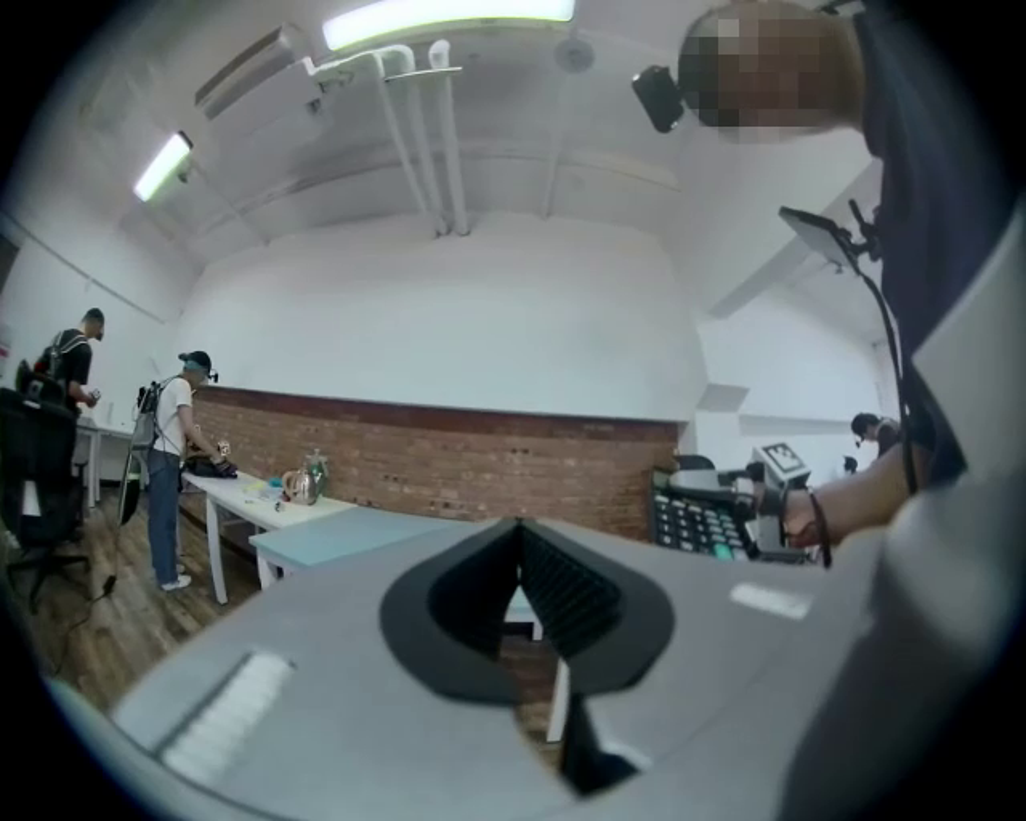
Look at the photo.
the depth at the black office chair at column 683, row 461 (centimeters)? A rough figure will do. 118
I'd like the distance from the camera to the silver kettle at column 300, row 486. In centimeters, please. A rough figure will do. 108
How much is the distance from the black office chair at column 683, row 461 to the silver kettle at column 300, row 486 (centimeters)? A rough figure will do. 216
